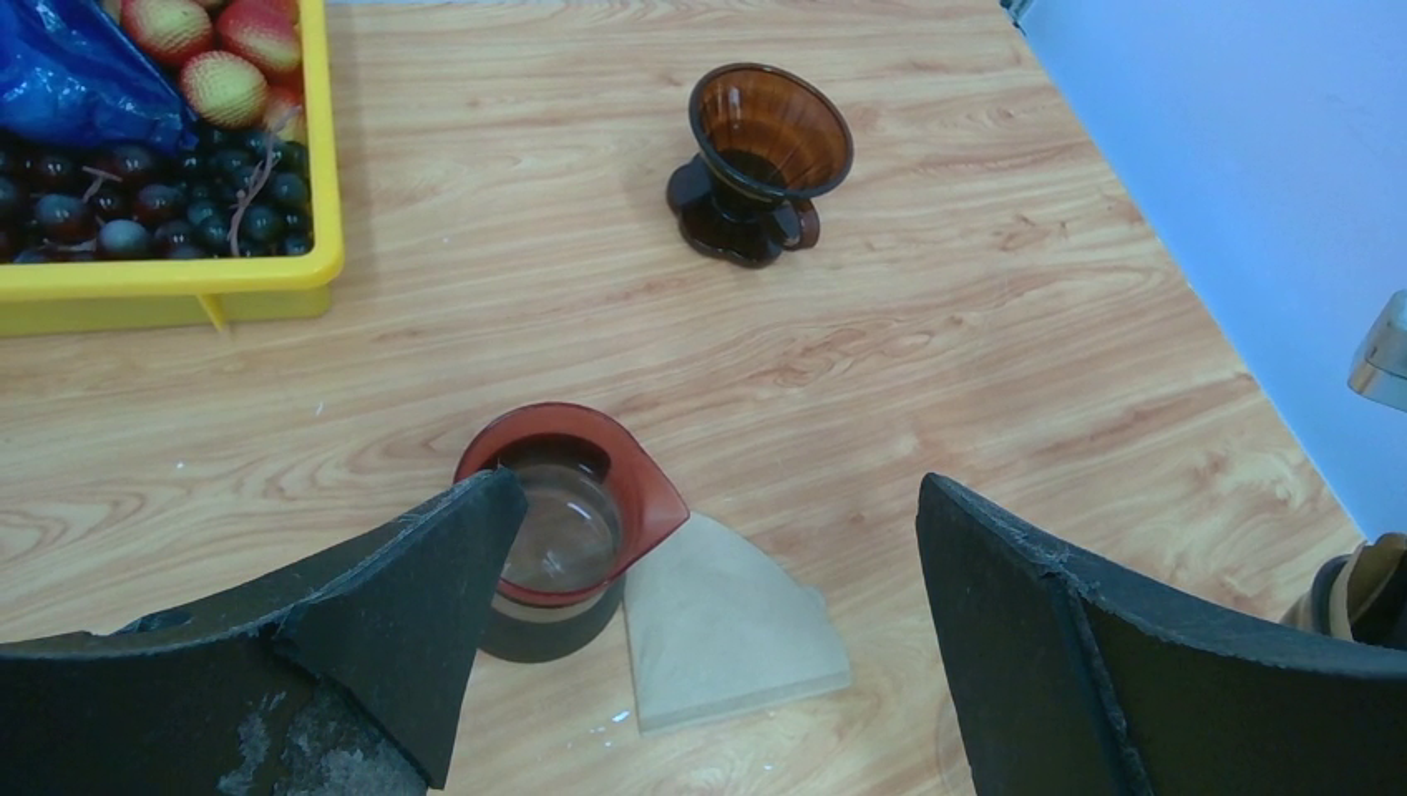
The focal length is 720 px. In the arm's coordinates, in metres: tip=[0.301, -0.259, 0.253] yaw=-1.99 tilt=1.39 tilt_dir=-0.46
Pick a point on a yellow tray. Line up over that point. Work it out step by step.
Yellow tray: pixel (60, 297)
Going straight down, the gripper lands at: (579, 662)
Gap right in the image ≈ -0.242 m
Gap up in the image ≈ 0.125 m
Image right, in the arm's axes = (cos(yaw), sin(yaw)) = (cos(-1.99), sin(-1.99)) = (-0.407, -0.913)
Image up, in the arm's axes = (-sin(yaw), cos(yaw)) = (0.913, -0.407)
Move = gap right · image right + gap up · image up = -0.242 · (-0.407, -0.913) + 0.125 · (0.913, -0.407) = (0.213, 0.170) m
Target = tip + move = (0.301, -0.259) + (0.213, 0.170) = (0.514, -0.089) m
Distance to move = √(0.213² + 0.170²) = 0.273 m
Lined up already (within 0.02 m)? 0.273 ≥ 0.02, so no
